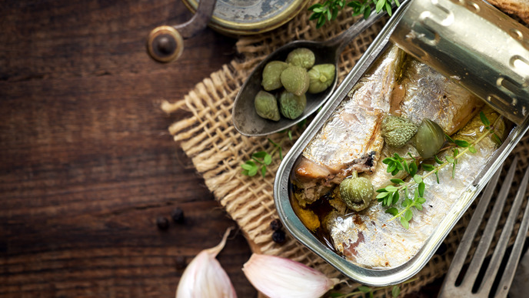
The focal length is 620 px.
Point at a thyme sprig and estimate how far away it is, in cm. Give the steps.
Position in the image: (417, 179)
Edges: (385, 210), (500, 116)
Apparent size = √((500 − 385)² + (210 − 116)²) = 149 px
Physical size ≈ 5.4 cm
Distance = focal length × physical size ÷ apparent size = 620 × 5.4 ÷ 149 = 22.5 cm
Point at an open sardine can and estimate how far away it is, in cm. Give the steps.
Position in the image: (456, 61)
Edges: (322, 257), (504, 15)
Apparent size = √((504 − 322)² + (257 − 15)²) = 303 px
Physical size ≈ 11.3 cm
Distance = focal length × physical size ÷ apparent size = 620 × 11.3 ÷ 303 = 23.1 cm
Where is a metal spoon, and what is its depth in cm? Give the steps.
Position in the image: (313, 101)
Edges: (236, 128), (382, 13)
Apparent size = √((382 − 236)² + (128 − 13)²) = 186 px
Physical size ≈ 7.8 cm
Distance = focal length × physical size ÷ apparent size = 620 × 7.8 ÷ 186 = 26.0 cm
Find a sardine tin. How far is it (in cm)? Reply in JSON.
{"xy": [440, 230], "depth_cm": 23.2}
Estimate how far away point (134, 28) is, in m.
0.28
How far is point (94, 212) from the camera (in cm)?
28.7
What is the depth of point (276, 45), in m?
0.27
